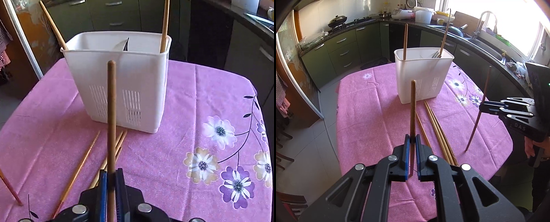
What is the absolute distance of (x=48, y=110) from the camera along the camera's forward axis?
35.6 cm

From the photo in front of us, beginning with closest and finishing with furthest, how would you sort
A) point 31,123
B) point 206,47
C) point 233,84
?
point 31,123 → point 233,84 → point 206,47

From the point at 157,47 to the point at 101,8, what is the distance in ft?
4.974

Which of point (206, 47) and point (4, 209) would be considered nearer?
point (4, 209)

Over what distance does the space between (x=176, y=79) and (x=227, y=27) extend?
0.739m

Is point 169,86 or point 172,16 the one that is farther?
point 172,16

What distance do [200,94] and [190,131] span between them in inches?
4.27

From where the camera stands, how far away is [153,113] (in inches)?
10.13

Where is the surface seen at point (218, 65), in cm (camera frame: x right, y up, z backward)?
(55.7, 32.0, -106.3)

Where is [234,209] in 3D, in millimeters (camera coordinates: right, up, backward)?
(157, -140, -201)

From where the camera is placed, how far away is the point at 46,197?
0.221 metres

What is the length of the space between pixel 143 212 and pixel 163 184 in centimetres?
18.0

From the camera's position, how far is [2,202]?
20.5 centimetres

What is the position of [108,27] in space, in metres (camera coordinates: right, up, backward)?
(-0.247, 0.845, -1.579)

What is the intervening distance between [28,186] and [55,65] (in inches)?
15.16

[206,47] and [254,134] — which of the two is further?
[206,47]

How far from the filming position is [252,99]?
1.178 ft

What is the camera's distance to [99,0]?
52.95 inches

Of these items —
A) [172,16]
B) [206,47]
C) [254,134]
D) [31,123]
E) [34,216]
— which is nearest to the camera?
[34,216]

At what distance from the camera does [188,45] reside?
1550 mm

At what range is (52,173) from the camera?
251 mm

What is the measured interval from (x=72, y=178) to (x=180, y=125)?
209mm

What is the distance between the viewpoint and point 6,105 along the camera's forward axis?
4.818 ft
